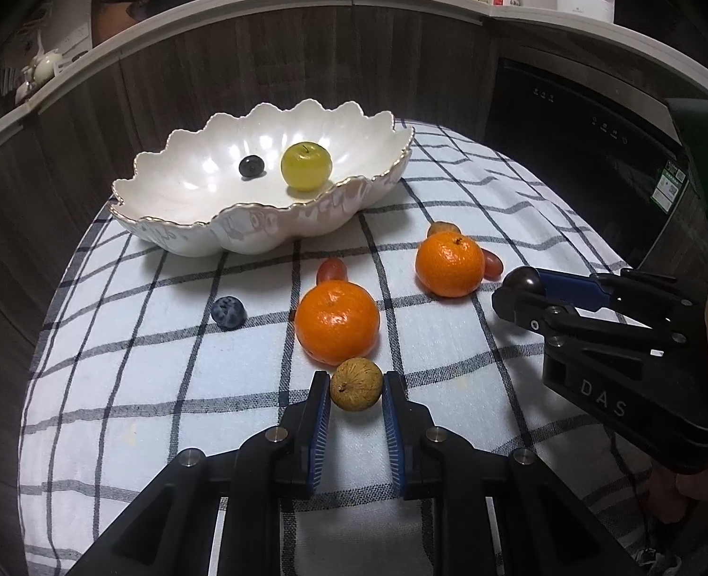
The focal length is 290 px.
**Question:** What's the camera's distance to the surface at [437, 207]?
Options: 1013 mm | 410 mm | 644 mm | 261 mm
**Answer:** 261 mm

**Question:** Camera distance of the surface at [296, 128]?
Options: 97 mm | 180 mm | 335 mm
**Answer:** 335 mm

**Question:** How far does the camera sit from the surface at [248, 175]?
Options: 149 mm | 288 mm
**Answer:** 288 mm

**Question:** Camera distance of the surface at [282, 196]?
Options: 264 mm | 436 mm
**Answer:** 264 mm

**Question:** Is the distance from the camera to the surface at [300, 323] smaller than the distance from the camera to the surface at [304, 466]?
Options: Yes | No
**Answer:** No

